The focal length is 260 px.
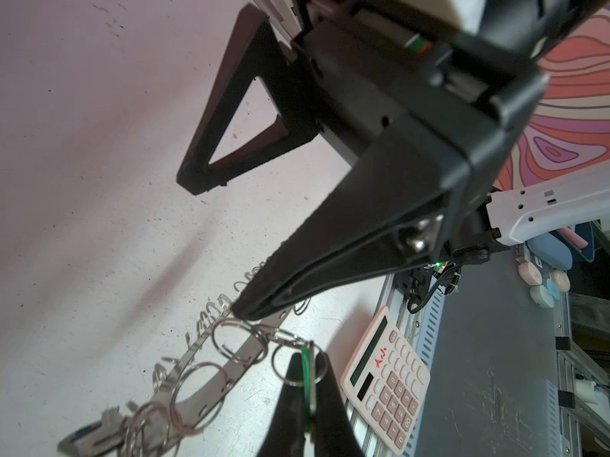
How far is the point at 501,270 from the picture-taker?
1.933 ft

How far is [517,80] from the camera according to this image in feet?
0.206

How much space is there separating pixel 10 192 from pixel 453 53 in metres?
0.372

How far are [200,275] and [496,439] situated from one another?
0.546 meters

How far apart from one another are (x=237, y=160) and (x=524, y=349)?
0.704 metres

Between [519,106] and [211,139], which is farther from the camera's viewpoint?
[211,139]

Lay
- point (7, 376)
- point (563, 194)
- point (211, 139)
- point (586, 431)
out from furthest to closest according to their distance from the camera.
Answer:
point (586, 431) → point (563, 194) → point (7, 376) → point (211, 139)

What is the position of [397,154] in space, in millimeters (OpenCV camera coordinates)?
(25, -19, 70)

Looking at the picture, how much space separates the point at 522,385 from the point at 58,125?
837mm

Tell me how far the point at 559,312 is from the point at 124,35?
104.7cm

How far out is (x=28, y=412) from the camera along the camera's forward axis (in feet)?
0.710

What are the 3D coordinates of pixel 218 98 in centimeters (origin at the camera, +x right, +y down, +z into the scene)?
(-3.8, -5.4, 11.2)

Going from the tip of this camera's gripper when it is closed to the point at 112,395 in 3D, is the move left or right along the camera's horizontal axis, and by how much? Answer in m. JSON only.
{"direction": "left", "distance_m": 0.180}

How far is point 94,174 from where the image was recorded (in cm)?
28.4

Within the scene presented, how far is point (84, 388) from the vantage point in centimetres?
23.5

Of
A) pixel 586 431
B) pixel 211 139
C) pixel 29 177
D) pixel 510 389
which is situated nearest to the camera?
pixel 211 139

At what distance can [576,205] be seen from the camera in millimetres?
287

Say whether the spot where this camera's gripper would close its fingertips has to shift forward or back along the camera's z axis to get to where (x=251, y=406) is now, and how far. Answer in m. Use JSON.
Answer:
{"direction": "forward", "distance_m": 0.194}

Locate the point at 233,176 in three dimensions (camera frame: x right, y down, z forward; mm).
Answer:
(-39, -27, 139)

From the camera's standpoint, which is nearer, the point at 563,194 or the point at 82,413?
the point at 82,413

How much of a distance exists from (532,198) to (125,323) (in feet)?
1.600

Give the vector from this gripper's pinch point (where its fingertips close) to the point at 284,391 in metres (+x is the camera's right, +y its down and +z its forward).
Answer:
(-0.007, -0.005, -0.022)

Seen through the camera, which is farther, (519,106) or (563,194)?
(563,194)

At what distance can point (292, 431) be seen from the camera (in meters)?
0.062

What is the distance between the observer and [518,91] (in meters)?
0.062

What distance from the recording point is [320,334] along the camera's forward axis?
35.0 centimetres

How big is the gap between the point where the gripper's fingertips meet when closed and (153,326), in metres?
0.241
